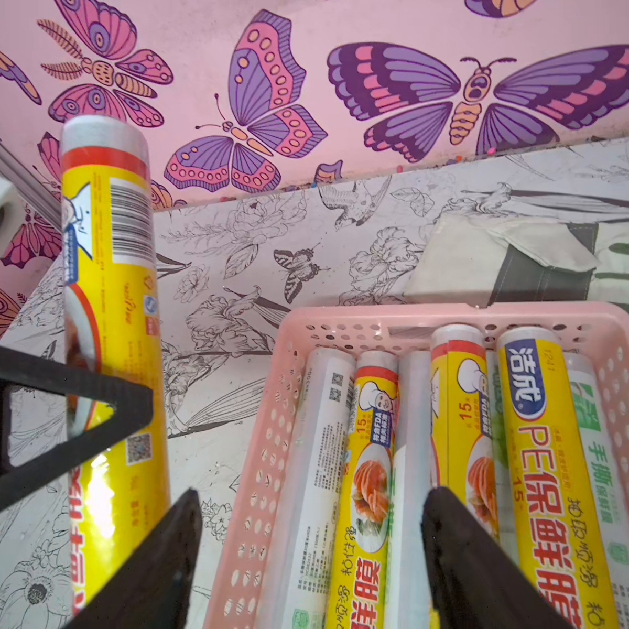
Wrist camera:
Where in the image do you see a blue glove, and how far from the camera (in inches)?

not in this picture

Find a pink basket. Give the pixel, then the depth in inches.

<447, 315>, 10.8 inches

